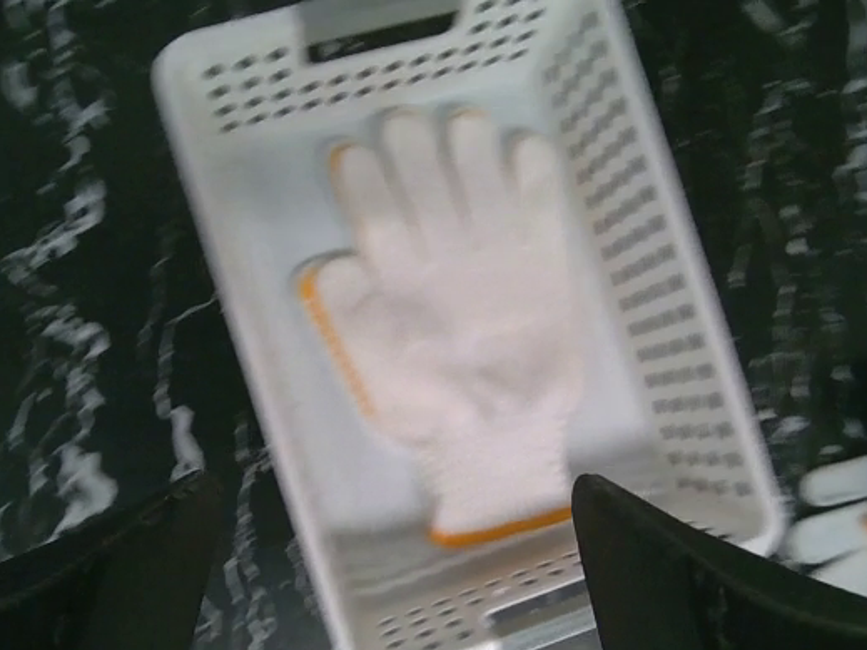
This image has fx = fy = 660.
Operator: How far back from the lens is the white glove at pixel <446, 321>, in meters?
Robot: About 0.352 m.
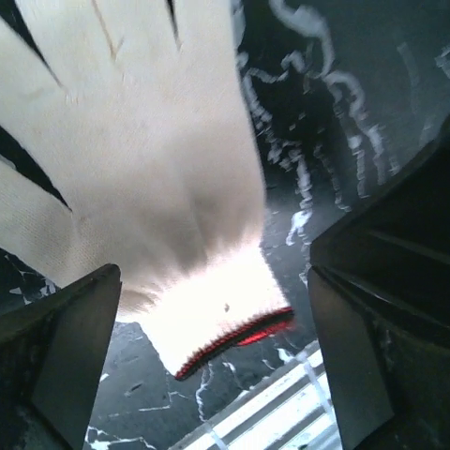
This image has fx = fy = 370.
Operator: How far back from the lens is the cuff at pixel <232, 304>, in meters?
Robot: About 0.193 m.
